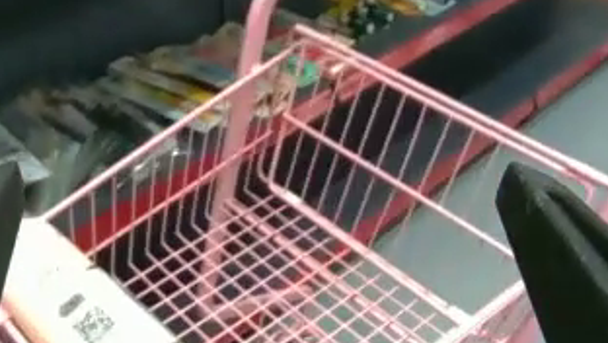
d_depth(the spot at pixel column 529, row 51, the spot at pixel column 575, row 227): 182cm
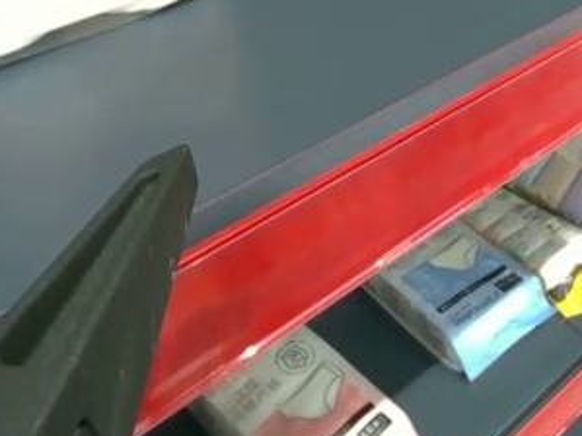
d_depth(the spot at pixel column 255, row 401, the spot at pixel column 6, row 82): 32cm
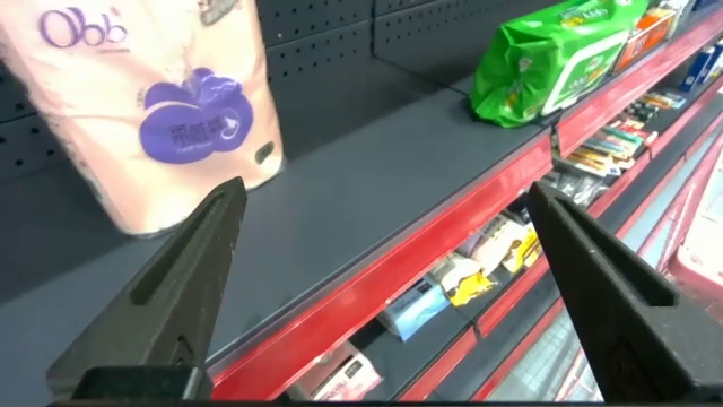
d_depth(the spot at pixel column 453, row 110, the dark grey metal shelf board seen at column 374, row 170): 9cm
